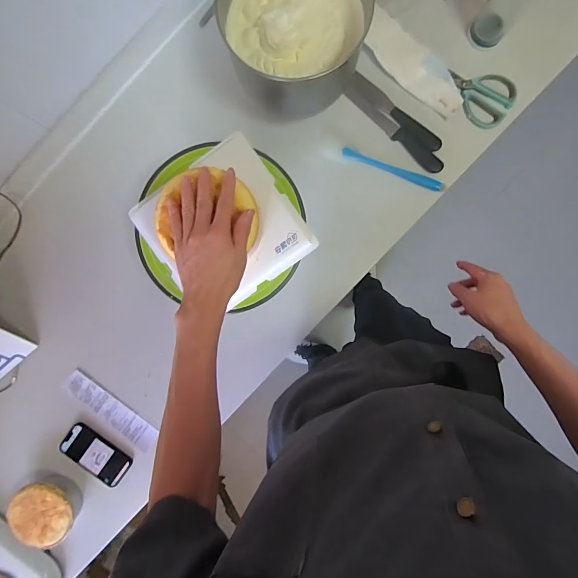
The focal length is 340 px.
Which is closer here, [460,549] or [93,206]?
[460,549]

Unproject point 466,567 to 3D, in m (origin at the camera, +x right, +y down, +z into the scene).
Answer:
(0.097, 0.153, 0.183)

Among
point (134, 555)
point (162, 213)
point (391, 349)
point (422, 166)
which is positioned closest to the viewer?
point (134, 555)

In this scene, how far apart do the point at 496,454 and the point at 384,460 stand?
90 millimetres

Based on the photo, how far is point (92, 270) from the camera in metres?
0.735

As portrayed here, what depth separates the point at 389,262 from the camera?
1.850 metres

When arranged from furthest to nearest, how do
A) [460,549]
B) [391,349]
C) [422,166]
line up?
[422,166], [391,349], [460,549]

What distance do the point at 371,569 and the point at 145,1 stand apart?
0.902 meters

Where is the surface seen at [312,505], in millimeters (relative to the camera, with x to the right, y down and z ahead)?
(19, 175, 271)

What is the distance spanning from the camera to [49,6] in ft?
1.839

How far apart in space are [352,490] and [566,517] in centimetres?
13.7

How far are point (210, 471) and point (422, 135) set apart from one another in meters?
0.698

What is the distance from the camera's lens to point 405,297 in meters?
1.872

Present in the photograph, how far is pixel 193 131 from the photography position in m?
0.724

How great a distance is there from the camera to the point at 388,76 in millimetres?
672

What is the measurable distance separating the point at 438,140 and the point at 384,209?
0.552 feet

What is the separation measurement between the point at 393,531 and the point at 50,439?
792 mm

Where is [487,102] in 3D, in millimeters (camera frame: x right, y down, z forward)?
(403, -379, 680)

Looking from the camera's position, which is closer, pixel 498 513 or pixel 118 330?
pixel 498 513

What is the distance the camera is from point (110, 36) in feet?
2.137

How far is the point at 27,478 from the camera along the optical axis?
740mm

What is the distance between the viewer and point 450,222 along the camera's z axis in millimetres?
1804

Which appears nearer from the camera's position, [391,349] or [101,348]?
[391,349]
